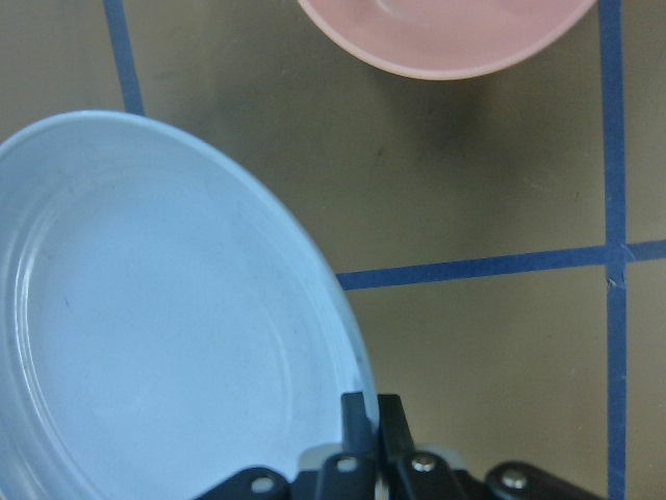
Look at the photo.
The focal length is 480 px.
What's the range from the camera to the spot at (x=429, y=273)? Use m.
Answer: Roughly 0.258 m.
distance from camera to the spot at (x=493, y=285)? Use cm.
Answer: Around 25.7 cm.
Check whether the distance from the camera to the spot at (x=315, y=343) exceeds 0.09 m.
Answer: yes
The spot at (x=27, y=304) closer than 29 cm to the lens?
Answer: yes
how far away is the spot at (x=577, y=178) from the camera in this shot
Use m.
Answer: 0.242 m.
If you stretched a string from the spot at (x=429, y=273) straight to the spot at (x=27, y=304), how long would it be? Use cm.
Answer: Best guess: 18.8 cm.
